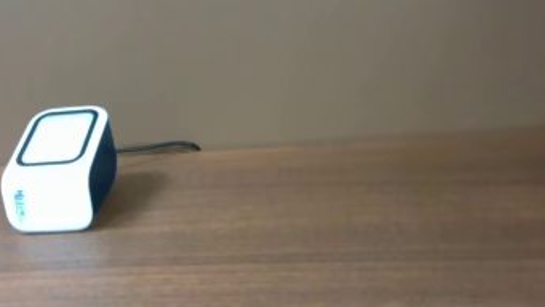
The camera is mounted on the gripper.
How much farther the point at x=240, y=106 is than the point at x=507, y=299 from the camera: 25.8 centimeters.
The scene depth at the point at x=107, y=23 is 58.4 centimeters.
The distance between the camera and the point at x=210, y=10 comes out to 57.6 centimeters.
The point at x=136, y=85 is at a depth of 61.6 centimeters.
